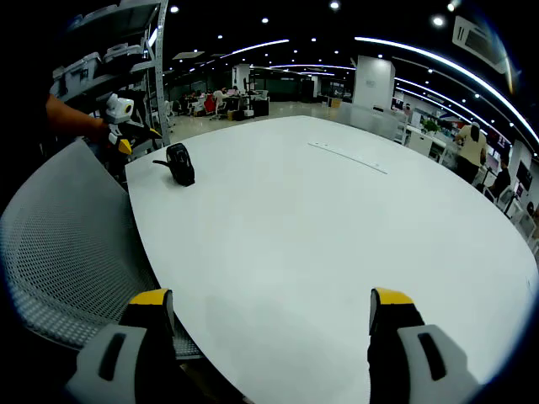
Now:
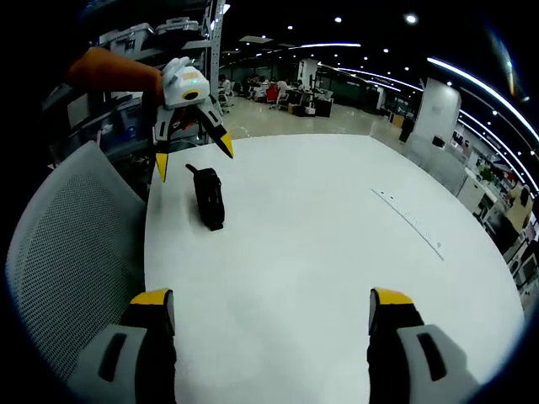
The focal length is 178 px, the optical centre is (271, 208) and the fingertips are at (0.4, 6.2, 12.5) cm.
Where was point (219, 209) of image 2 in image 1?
[190, 170]
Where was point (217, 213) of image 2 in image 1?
[189, 173]
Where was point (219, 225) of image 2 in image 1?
[191, 181]
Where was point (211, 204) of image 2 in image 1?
[183, 164]
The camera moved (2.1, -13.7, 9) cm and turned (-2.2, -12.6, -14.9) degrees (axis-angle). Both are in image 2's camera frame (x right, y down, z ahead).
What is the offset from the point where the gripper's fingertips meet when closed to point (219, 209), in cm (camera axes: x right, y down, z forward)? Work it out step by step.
Same point in image 1: (190, 170)
Lens distortion: too large to triangulate
Depth ≈ 30.0 cm
Right of the camera ≈ -9.0 cm
Down from the camera ≈ 0.1 cm
From the fingertips = (right, down, depth) - fingertips = (-9.0, 0.1, 30.0) - (0.4, 6.2, 12.5) = (-9.4, -6.1, 17.5) cm
Would the fingertips close on that exact spot? no
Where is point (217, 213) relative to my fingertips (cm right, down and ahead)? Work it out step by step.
Same point in image 1: (189, 173)
Lens distortion: too large to triangulate
Depth ≈ 30.1 cm
Right of the camera ≈ -9.4 cm
Down from the camera ≈ 0.9 cm
From the fingertips = (right, down, depth) - fingertips = (-9.4, 0.9, 30.1) - (0.4, 6.2, 12.5) = (-9.8, -5.3, 17.6) cm
Would the fingertips close on that exact spot? no
